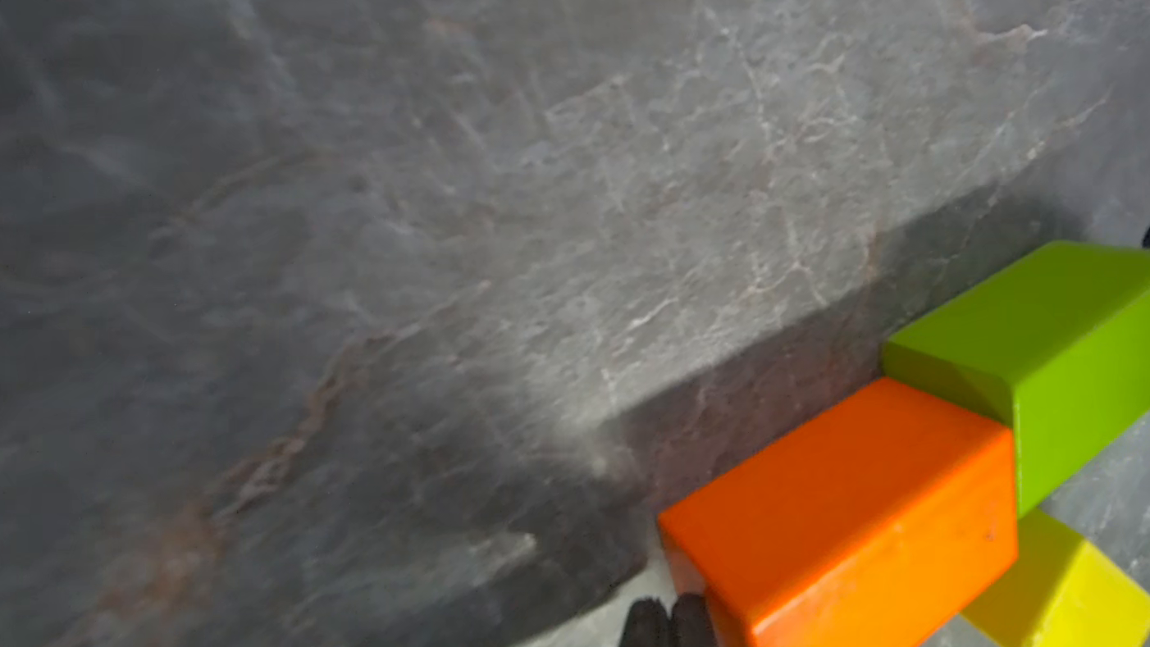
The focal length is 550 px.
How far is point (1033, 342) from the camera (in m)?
0.10
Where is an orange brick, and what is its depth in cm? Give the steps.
Location: (851, 536)
Edges: (720, 638), (1013, 454)
Size in the image = sqrt((1013 - 720)^2 + (638 - 454)^2) = 346 px
True size: about 5.9 cm
Distance from the camera = focal length * true size / size in the image = 550 * 5.9 / 346 = 9.4 cm
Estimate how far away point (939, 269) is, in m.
0.12
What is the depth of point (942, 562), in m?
0.09
